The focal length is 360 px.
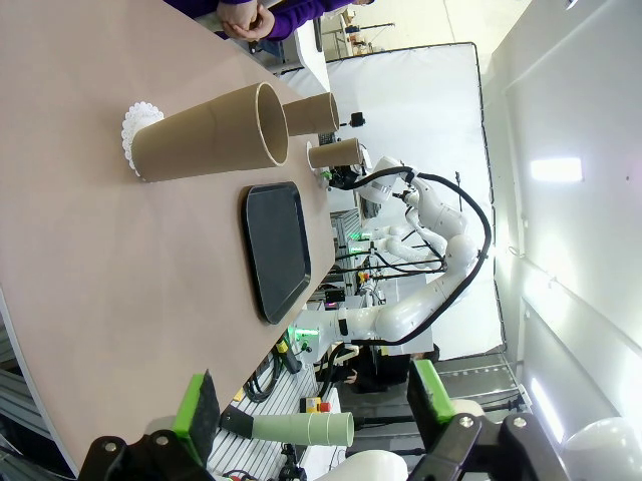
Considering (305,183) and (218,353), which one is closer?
(218,353)

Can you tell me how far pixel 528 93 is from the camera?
3251mm

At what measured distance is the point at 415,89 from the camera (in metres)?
3.667

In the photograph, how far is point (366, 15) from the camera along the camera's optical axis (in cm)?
365.4

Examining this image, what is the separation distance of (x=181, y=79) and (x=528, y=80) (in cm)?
402.4

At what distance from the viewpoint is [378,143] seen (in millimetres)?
3860

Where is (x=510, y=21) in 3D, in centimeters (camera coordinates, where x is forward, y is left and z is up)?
(326.9, -231.5, 269.1)

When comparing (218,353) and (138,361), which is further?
(218,353)

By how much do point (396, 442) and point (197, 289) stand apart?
128.90 inches

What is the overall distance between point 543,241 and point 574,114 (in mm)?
1402

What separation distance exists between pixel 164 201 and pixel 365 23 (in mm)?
4252

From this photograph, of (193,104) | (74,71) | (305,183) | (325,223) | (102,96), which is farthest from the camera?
(325,223)

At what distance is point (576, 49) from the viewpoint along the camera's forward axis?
2.189 metres

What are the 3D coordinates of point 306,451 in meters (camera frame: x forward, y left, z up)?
(1.066, 0.026, -0.663)

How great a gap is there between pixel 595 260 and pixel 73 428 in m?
3.306

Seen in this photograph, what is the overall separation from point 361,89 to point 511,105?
185.3 cm

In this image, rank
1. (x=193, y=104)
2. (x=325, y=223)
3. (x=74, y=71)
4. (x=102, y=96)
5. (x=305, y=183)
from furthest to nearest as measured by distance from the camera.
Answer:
(x=325, y=223)
(x=305, y=183)
(x=193, y=104)
(x=102, y=96)
(x=74, y=71)

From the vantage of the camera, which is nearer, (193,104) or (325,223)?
(193,104)

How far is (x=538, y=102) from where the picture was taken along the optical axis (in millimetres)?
3074

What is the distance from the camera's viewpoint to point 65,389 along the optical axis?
0.238 m

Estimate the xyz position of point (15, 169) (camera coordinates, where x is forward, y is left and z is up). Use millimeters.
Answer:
(209, 231, 61)

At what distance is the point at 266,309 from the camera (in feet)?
2.221

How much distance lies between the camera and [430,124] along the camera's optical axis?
3731 mm
